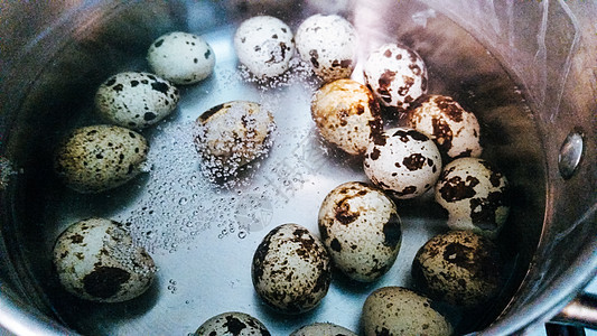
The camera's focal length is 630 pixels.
* **the speckled quail egg @ (x=102, y=262) camera range:** 19.7cm
* **Euclidean the speckled quail egg @ (x=102, y=262)–the spot at pixel (x=567, y=10):** 16.3cm
* **closest between the spot at pixel (x=188, y=167) and the spot at pixel (x=567, y=10):** the spot at pixel (x=567, y=10)
* **camera-to-spot at pixel (x=382, y=152) distance:** 21.4cm
* **the spot at pixel (x=156, y=175) distance from viewpoint:** 23.9cm
* **3D dist the spot at pixel (x=156, y=175) to the spot at pixel (x=188, y=167):** 1.2cm
